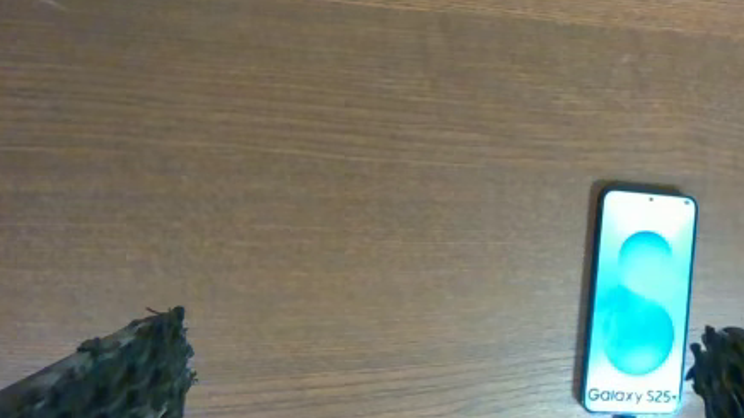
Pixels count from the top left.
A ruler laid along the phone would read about 6.2 in.
